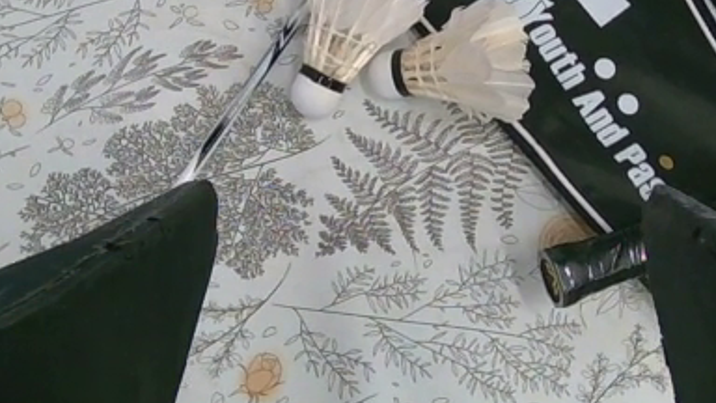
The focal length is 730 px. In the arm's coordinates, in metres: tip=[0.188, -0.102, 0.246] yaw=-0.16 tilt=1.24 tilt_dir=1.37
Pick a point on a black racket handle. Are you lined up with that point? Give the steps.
Black racket handle: pixel (584, 267)
Going straight down, the gripper lands at: (372, 311)
Error right in the picture ~ 0.097 m
Error up in the picture ~ 0.018 m
Picture right, in the arm's axes = (cos(yaw), sin(yaw)) = (cos(-0.16), sin(-0.16)) = (0.987, -0.159)
Picture up, in the arm's axes = (-sin(yaw), cos(yaw)) = (0.159, 0.987)
Move = error right * picture right + error up * picture up = 0.097 * (0.987, -0.159) + 0.018 * (0.159, 0.987) = (0.099, 0.002) m
New position = tip + move = (0.188, -0.102) + (0.099, 0.002) = (0.287, -0.100) m
Length of the move = sqrt(0.099**2 + 0.002**2) = 0.099 m
Lined up (within 0.02 m)? 0.099 >= 0.02, so no
